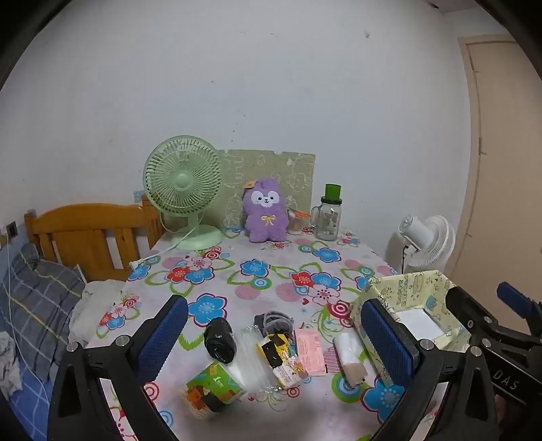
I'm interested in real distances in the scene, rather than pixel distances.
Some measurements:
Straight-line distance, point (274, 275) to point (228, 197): 14.9 inches.
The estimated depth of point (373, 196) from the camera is 32.3 inches.
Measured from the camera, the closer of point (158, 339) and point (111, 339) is point (158, 339).
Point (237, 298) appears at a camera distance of 16.0 inches.
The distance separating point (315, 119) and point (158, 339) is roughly 31.0 inches.
